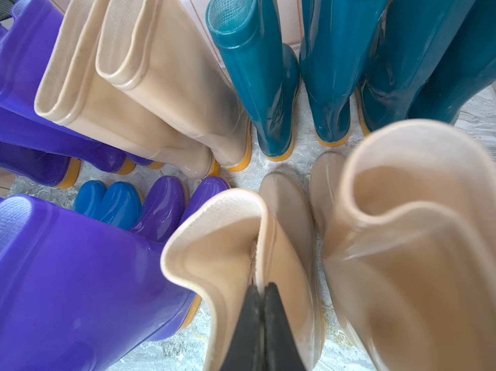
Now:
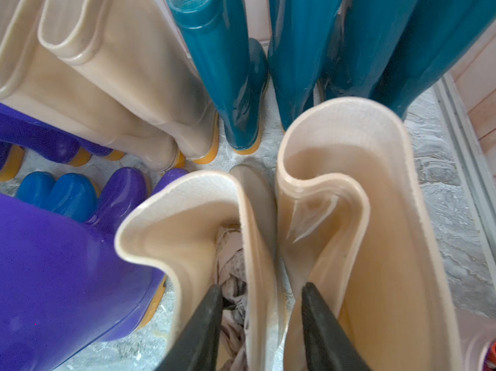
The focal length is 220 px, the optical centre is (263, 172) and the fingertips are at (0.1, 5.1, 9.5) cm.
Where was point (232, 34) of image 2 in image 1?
[267, 45]
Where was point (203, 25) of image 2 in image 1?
[241, 44]
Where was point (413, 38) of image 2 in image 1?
[469, 34]
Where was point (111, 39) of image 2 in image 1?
[156, 62]
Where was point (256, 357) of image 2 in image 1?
out of view
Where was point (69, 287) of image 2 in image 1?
[123, 292]
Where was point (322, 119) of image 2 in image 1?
[385, 142]
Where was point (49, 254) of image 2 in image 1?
[106, 262]
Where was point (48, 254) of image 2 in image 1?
[105, 262]
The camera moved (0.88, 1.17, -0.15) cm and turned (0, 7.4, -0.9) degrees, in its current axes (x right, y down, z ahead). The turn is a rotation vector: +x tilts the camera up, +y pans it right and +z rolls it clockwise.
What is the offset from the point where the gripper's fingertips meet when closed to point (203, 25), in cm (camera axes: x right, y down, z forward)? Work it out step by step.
Match in image 1: (241, 44)
Lens distortion: small, but non-square pixels can throw off triangulation
Estimated depth ~ 16.7 cm
Right of the camera ~ -4.5 cm
Down from the camera ~ -10.4 cm
Offset = (right, down, depth) - fingertips = (-4.5, -10.4, 16.7) - (0.1, 5.1, 9.5) = (-4.6, -15.5, 7.2) cm
Between the fingers? no
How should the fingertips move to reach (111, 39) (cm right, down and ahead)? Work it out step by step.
Match in image 1: (156, 62)
Lens distortion: small, but non-square pixels can throw off triangulation
Estimated depth ~ 19.3 cm
Right of the camera ~ -13.3 cm
Down from the camera ~ -10.9 cm
Offset = (right, down, depth) - fingertips = (-13.3, -10.9, 19.3) - (0.1, 5.1, 9.5) = (-13.4, -16.0, 9.8) cm
Between the fingers? no
